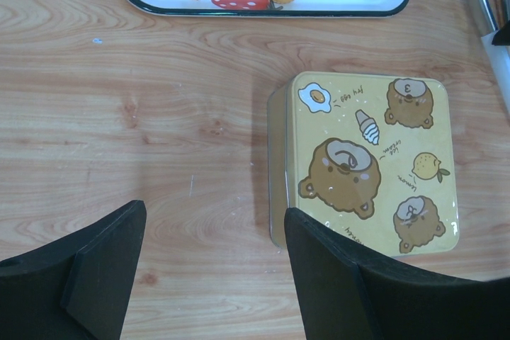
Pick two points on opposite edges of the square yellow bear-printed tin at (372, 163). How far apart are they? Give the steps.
Real span ~ 19.4 cm
Edge pixels: (269, 163), (453, 163)
Apparent span = 453 - 269 = 184 px
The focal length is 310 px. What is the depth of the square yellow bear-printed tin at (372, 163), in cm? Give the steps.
Depth = focal length * real span / apparent span = 310 * 19.4 / 184 = 32.7 cm
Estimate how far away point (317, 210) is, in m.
0.28
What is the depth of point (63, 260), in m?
0.08
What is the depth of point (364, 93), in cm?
30.3
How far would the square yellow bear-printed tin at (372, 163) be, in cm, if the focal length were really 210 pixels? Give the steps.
Depth = focal length * real span / apparent span = 210 * 19.4 / 184 = 22.1 cm
